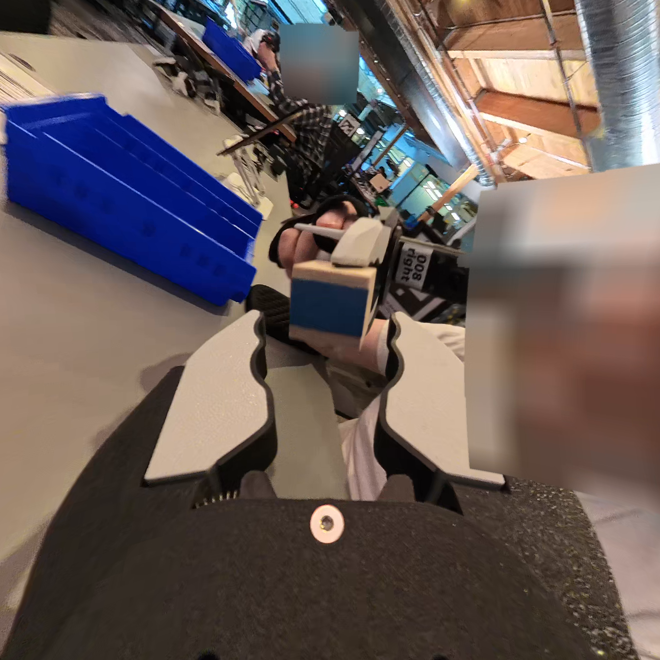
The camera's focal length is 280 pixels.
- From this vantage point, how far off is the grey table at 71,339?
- Roughly 27.1 cm.
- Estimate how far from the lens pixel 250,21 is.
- Looks like 403.4 cm.
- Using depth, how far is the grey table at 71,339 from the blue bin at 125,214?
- Close to 16.2 cm.
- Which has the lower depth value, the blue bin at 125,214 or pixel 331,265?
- Pixel 331,265 is the nearer one.
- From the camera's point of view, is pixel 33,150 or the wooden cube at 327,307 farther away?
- pixel 33,150
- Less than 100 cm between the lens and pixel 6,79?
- yes
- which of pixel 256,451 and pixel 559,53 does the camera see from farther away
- Pixel 559,53, it's more distant.
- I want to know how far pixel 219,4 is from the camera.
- Somewhere near 426.2 cm.
